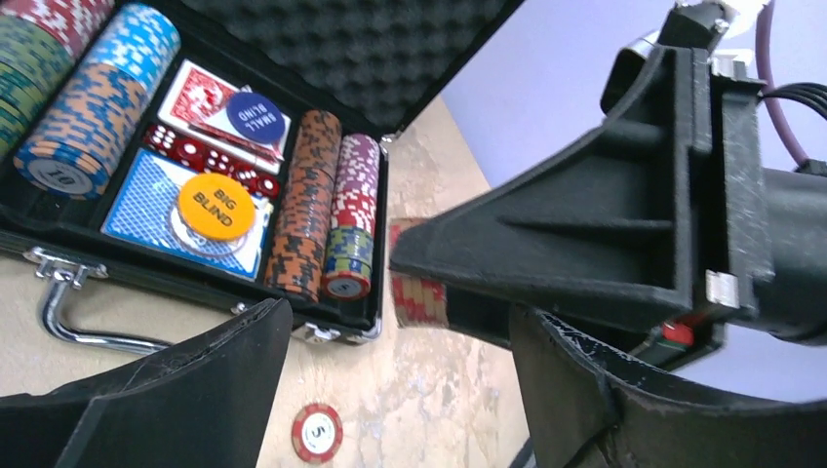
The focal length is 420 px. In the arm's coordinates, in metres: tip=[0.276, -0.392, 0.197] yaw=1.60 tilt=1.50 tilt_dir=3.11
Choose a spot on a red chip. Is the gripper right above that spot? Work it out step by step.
Red chip: pixel (317, 423)
Going straight down, the gripper lands at: (397, 308)
Offset right in the picture ≈ 0.072 m, ignoring height (the point only appears left of the landing spot because of the viewpoint)
Offset up in the picture ≈ 0.004 m
Picture right, in the arm's axes = (cos(yaw), sin(yaw)) = (cos(1.60), sin(1.60)) = (-0.029, 1.000)
Picture up, in the arm's axes = (-sin(yaw), cos(yaw)) = (-1.000, -0.029)
Move = offset right × picture right + offset up × picture up = 0.072 × (-0.029, 1.000) + 0.004 × (-1.000, -0.029) = (-0.006, 0.072) m
Goal = tip + move = (0.276, -0.392) + (-0.006, 0.072) = (0.270, -0.320) m
Distance to move = √((-0.006)² + 0.072²) = 0.072 m
Lined up (within 0.02 m)? 0.072 ≥ 0.02, so no
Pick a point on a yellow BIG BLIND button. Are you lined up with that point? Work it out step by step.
Yellow BIG BLIND button: pixel (216, 207)
Going straight down, the gripper lands at: (397, 308)
Offset right in the picture ≈ -0.046 m
Offset up in the picture ≈ 0.112 m
Picture right, in the arm's axes = (cos(yaw), sin(yaw)) = (cos(1.60), sin(1.60)) = (-0.029, 1.000)
Picture up, in the arm's axes = (-sin(yaw), cos(yaw)) = (-1.000, -0.029)
Move = offset right × picture right + offset up × picture up = -0.046 × (-0.029, 1.000) + 0.112 × (-1.000, -0.029) = (-0.111, -0.049) m
Goal = tip + move = (0.276, -0.392) + (-0.111, -0.049) = (0.165, -0.441) m
Distance to move = √((-0.111)² + (-0.049)²) = 0.121 m
Lined up (within 0.02 m)? 0.121 ≥ 0.02, so no
